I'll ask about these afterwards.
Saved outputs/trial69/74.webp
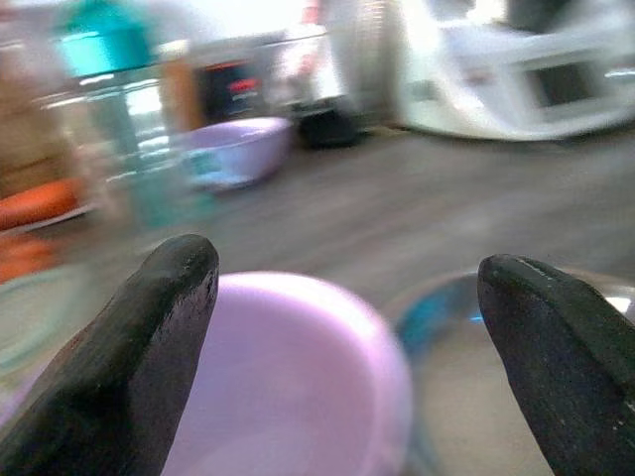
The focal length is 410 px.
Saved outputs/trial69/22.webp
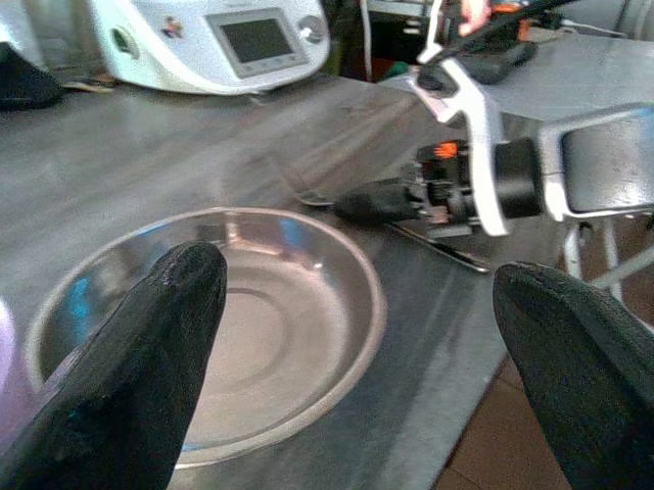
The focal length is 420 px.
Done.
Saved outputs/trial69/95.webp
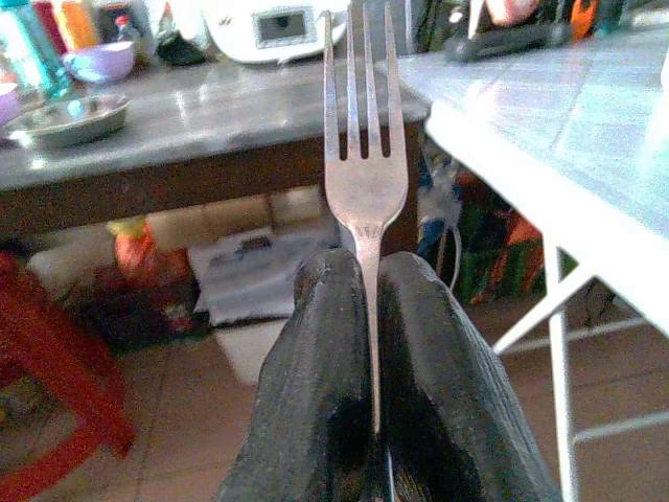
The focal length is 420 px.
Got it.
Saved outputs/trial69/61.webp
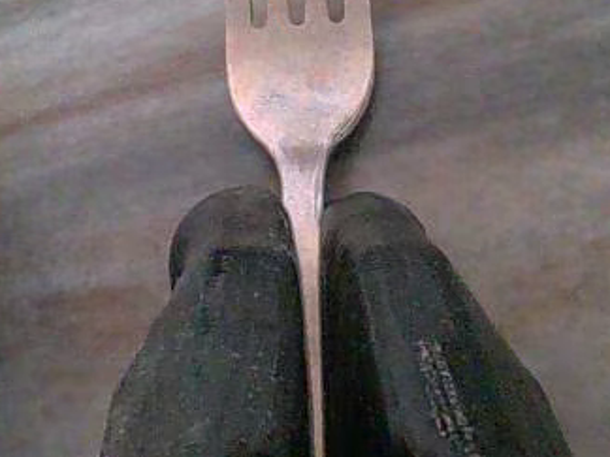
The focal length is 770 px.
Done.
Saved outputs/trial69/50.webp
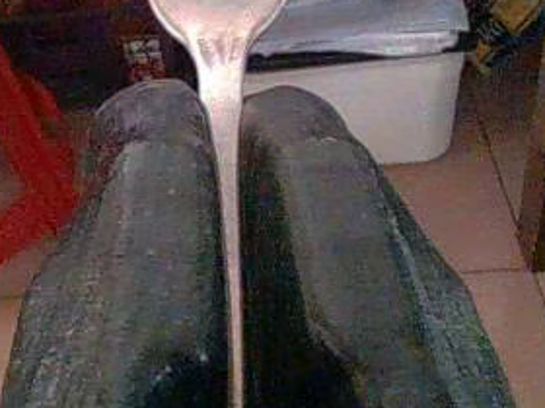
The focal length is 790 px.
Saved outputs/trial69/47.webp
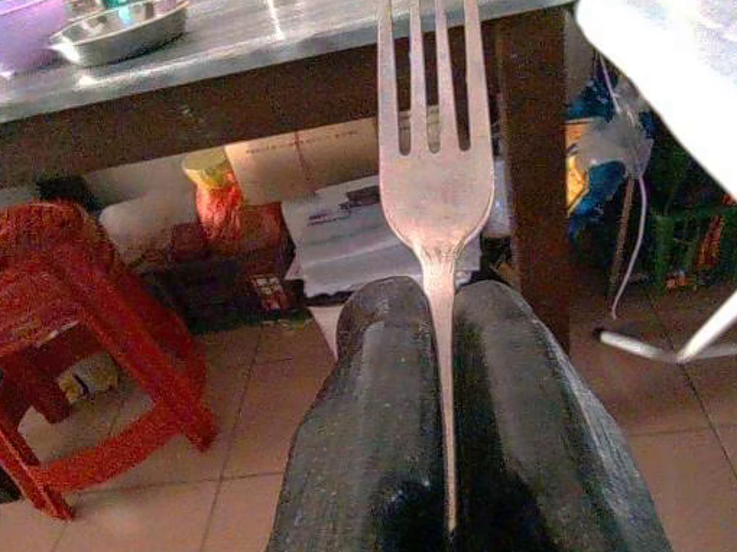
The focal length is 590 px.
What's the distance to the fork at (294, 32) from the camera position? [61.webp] 121 mm.
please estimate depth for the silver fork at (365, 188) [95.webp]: 114 mm.
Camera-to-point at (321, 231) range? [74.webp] 372 mm.
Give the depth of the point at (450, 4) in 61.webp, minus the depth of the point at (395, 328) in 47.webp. 35 mm.
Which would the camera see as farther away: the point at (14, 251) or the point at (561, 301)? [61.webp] The point at (14, 251).
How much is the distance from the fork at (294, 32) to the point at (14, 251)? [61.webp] 56 mm.
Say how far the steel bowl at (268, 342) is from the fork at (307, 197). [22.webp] 149 mm.
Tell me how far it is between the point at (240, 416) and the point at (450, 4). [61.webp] 77 mm.
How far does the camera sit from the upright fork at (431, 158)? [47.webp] 119 mm.
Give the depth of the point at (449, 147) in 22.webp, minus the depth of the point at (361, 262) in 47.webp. -801 mm.
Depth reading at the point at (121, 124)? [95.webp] 567 mm.
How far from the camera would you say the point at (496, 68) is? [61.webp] 107 mm.
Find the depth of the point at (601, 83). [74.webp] 477 mm.
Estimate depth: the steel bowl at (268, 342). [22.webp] 207 mm.
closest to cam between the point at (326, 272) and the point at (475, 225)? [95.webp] The point at (326, 272).
